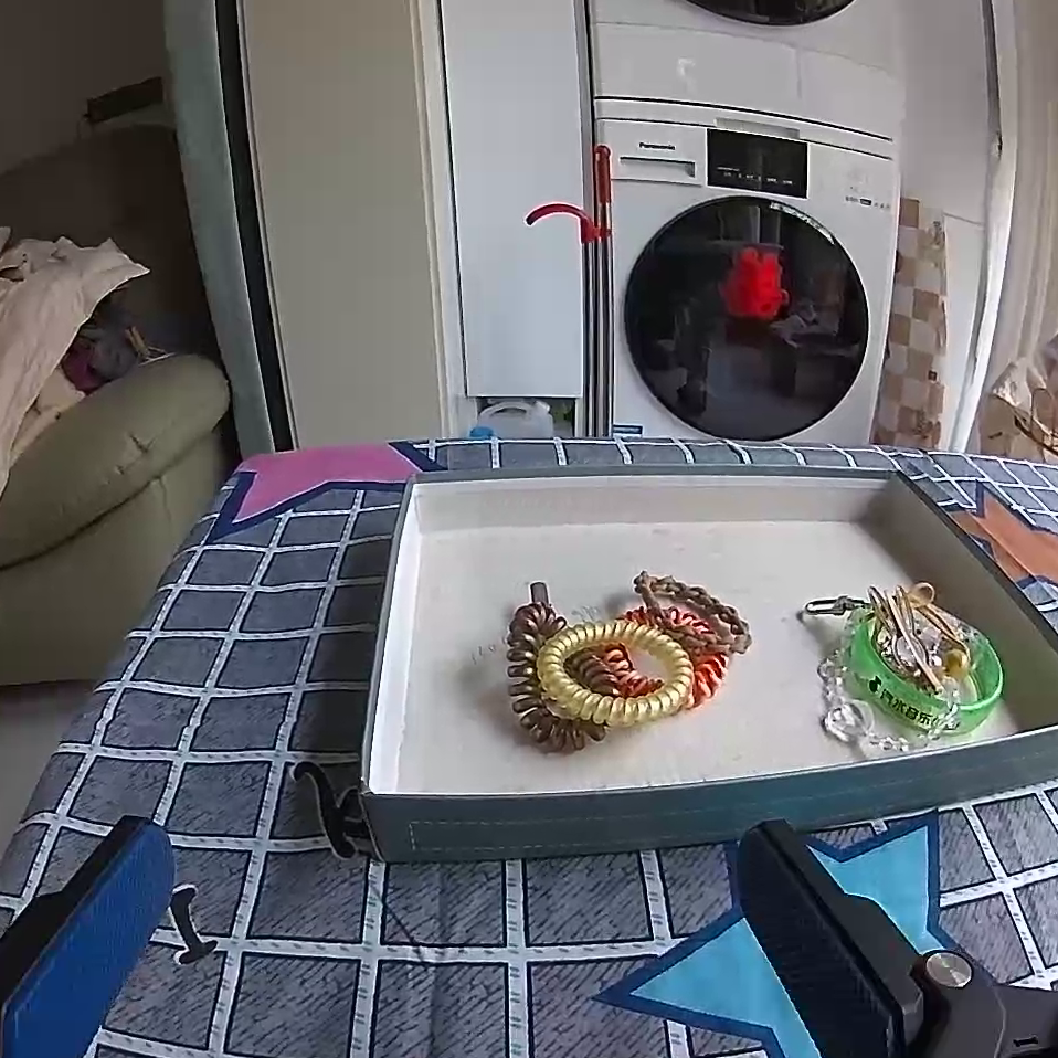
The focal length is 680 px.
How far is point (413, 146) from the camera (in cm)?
78.5
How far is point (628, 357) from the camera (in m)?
1.196
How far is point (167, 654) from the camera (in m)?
0.306
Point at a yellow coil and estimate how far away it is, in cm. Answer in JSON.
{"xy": [578, 701], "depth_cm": 22.8}
